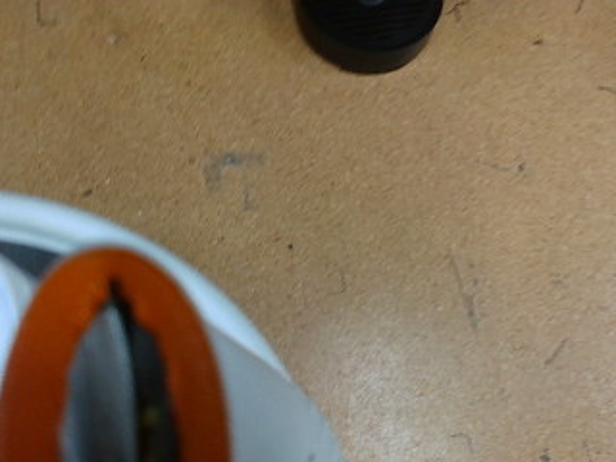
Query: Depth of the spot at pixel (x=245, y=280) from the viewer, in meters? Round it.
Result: 0.42 m
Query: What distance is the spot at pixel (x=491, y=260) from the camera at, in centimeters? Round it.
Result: 44 cm
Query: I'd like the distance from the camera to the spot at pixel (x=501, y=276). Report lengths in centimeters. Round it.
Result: 44 cm
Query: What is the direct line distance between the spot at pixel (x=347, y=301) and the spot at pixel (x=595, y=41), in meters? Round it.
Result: 0.32 m
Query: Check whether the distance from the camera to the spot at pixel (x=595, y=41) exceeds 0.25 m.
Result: yes
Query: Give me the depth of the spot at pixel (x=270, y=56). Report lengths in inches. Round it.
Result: 19 in
